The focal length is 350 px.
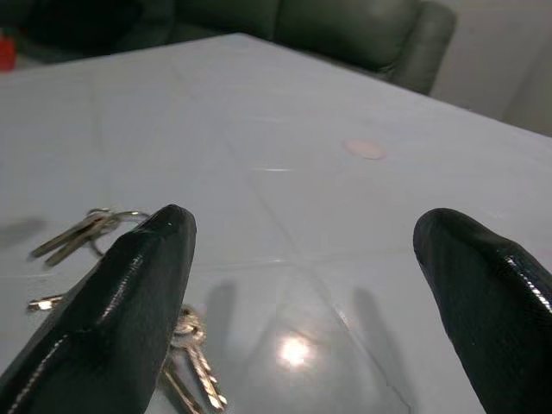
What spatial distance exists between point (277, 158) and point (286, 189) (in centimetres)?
5.6

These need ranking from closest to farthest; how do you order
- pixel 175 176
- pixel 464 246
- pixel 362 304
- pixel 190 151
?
pixel 464 246 → pixel 362 304 → pixel 175 176 → pixel 190 151

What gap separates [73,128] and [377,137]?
34.4cm

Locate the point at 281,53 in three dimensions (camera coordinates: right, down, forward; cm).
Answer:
(1.4, -32.5, 77.5)

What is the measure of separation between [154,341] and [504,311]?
2.68 inches

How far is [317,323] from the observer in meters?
0.193

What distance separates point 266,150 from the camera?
1.170ft

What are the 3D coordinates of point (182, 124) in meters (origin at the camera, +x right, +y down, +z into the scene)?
(-0.096, -0.080, 0.365)

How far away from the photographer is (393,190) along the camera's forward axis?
1.131 ft

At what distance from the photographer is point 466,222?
0.086 m

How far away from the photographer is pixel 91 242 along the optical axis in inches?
8.14

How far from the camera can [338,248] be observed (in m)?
0.251

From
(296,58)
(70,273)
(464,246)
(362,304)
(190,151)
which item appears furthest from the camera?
(296,58)

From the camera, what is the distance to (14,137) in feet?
0.919

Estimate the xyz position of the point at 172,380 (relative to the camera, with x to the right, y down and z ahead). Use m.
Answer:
(-0.044, 0.077, 0.151)

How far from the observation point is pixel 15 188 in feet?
0.761

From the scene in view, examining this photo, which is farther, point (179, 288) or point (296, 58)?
point (296, 58)

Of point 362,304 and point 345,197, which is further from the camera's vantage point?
point 345,197

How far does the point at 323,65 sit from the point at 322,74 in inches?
2.33

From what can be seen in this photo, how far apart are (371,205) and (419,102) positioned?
1.678 feet

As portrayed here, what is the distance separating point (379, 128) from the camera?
1.600 ft

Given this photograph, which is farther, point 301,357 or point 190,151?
point 190,151

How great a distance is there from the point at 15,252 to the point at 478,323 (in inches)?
8.61
